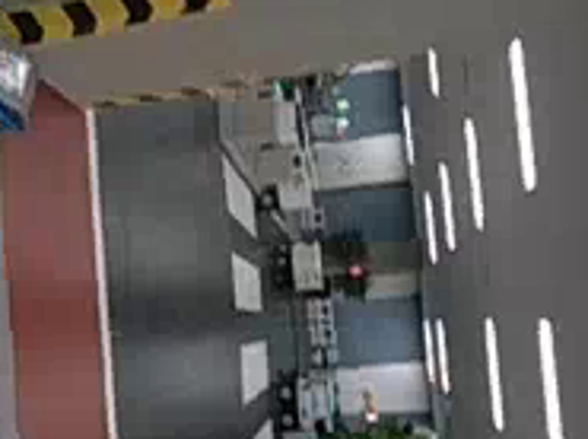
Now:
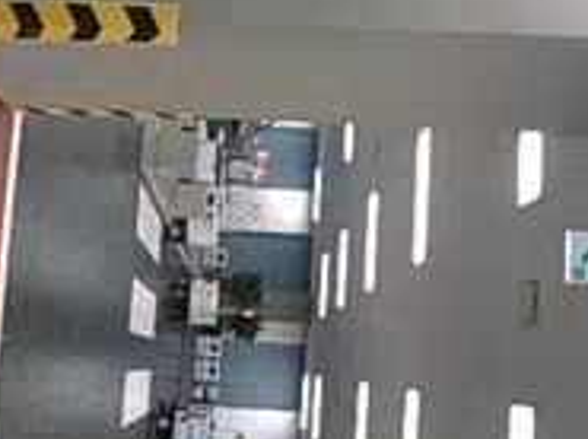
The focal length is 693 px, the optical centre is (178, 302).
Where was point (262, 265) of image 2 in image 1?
[362, 219]
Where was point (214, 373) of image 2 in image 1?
[330, 336]
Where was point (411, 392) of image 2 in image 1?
[543, 324]
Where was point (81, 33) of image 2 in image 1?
[134, 17]
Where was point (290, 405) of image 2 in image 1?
[415, 357]
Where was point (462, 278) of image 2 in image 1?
[582, 194]
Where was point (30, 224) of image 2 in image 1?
[119, 217]
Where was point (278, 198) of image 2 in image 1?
[368, 147]
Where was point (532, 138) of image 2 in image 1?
out of view
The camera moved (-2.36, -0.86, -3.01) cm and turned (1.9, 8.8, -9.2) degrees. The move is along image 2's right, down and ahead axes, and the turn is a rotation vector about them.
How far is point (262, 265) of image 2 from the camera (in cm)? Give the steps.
Match in image 1: (362, 219)
Lens distortion: small
Corrected for the turn = (362, 219) rotated by (-1.9, -8.8, 9.2) degrees = (260, 265)
Shift in x = 260 - 262 = -2 px, too small to triangulate
Estimated depth ≈ 1094.2 cm
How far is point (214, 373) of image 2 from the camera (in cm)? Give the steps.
Match in image 1: (330, 336)
Lens distortion: small
Corrected for the turn = (330, 336) rotated by (-1.9, -8.8, 9.2) degrees = (213, 373)
Shift in x = 213 - 214 = -1 px, too small to triangulate
Estimated depth ≈ 1102.6 cm
